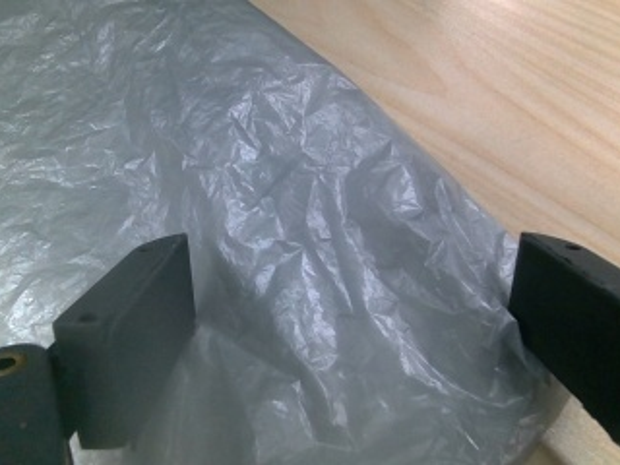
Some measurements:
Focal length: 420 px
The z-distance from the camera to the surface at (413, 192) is 103 mm.
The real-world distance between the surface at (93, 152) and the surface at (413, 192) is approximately 88 mm.
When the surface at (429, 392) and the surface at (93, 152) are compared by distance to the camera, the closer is the surface at (429, 392).
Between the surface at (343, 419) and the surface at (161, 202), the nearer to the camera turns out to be the surface at (343, 419).
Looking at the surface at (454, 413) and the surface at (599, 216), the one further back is the surface at (599, 216).
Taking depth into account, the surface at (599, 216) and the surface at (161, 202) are 119 mm apart.
